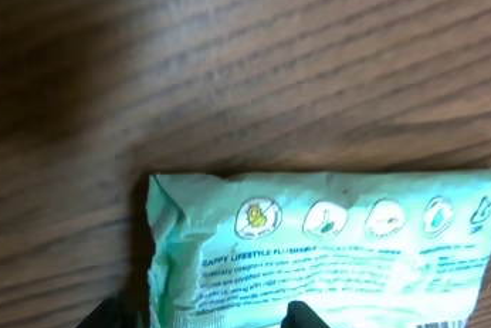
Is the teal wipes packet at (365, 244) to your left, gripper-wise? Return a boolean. false
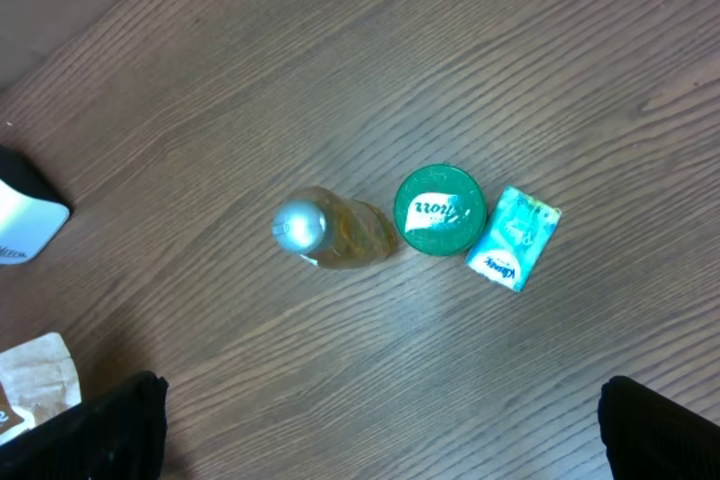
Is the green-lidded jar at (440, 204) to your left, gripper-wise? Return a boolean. false
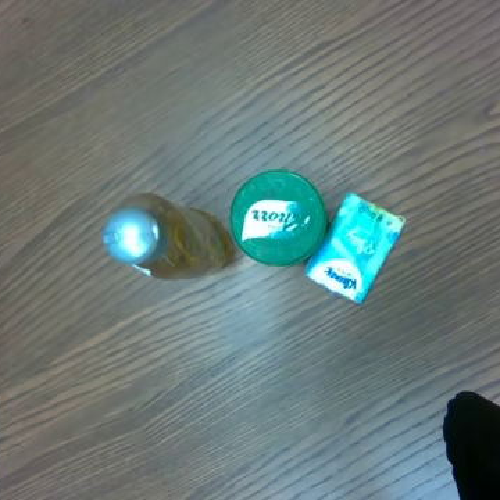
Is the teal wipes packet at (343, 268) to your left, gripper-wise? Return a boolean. false
